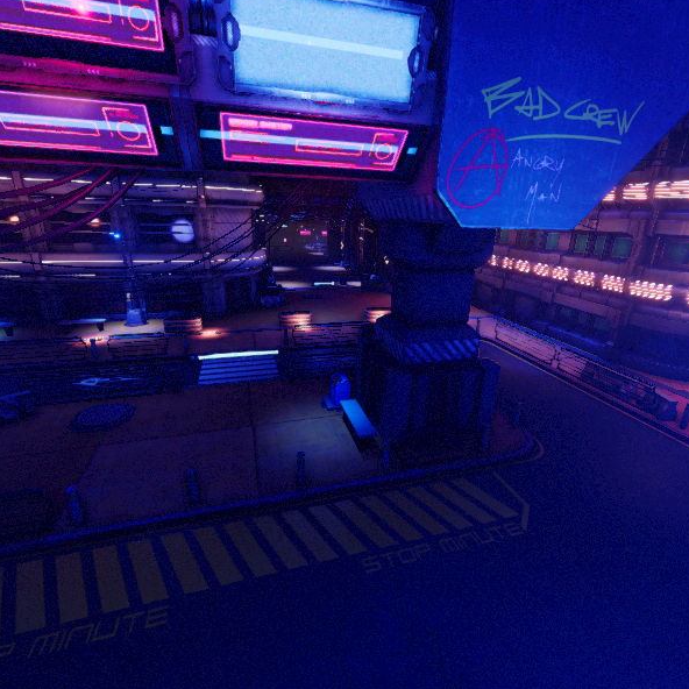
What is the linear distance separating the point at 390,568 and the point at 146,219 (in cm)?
2556

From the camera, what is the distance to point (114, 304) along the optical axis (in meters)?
26.2

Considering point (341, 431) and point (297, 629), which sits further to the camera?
point (341, 431)

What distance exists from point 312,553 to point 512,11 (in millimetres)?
12370

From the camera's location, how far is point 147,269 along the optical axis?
2498 centimetres

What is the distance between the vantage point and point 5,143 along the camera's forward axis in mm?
6704

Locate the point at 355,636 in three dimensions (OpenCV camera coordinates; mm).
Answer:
(227, 5665, 7331)

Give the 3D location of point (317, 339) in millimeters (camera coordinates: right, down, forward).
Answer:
(-1690, -343, 23568)

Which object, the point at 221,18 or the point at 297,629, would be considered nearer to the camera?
the point at 221,18

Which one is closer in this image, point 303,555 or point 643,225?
point 303,555

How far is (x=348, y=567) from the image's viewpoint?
8.72 m

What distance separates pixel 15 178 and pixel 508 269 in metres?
32.5

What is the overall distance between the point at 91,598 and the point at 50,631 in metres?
0.74

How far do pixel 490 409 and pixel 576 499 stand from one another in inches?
146

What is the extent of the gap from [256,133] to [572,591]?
11784mm

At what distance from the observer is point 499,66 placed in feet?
24.2

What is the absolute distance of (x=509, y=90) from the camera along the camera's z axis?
24.8 feet

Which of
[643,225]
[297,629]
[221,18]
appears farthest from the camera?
[643,225]

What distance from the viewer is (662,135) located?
8.91 meters

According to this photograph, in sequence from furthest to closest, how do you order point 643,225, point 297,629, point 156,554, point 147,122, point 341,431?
point 643,225
point 341,431
point 156,554
point 297,629
point 147,122

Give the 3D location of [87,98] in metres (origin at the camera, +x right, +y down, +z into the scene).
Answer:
(-4.28, -4.12, 6.25)

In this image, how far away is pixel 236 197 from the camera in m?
25.5

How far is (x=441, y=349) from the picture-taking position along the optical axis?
41.9 ft
